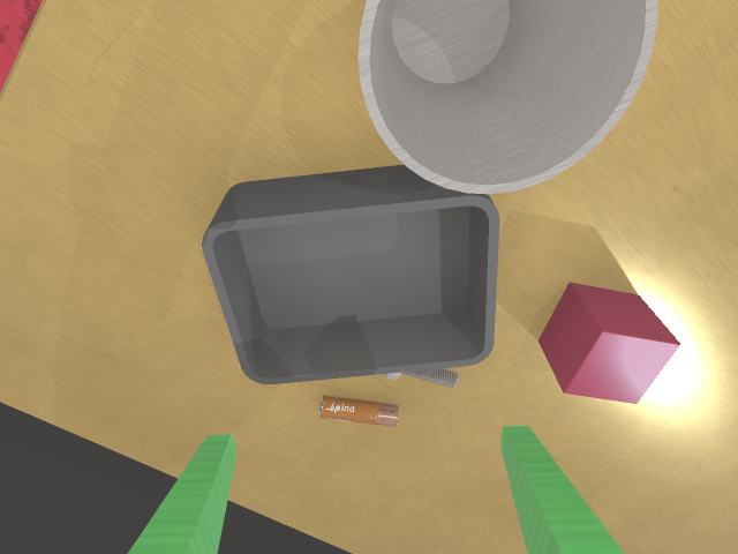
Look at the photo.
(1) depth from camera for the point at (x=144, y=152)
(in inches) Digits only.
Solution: 9.1
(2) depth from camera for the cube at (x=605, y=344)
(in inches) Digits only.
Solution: 9.7
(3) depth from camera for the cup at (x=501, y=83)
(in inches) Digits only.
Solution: 7.7
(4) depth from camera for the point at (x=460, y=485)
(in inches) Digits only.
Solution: 15.0
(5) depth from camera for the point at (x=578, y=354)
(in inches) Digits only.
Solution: 10.2
